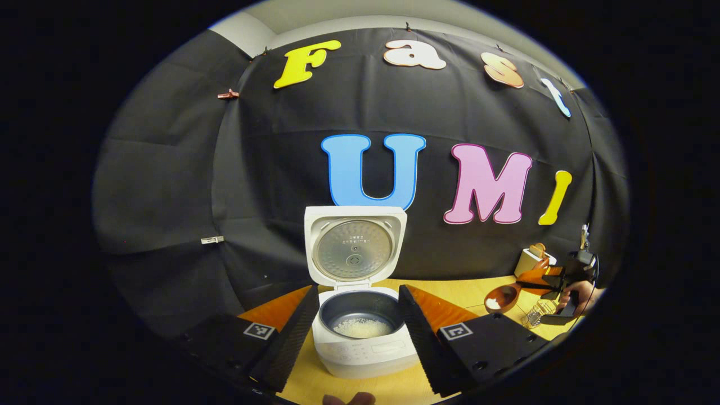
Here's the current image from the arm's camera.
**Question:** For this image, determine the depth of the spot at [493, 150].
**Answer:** Around 45.7 centimeters.

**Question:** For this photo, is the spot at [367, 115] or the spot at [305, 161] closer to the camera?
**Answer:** The closer one is the spot at [367, 115].

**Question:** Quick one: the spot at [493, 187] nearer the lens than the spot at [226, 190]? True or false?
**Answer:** True

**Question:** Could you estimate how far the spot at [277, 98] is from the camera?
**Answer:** Somewhere near 55.5 centimeters.

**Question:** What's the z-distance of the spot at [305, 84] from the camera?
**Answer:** It's about 52.8 centimeters away.

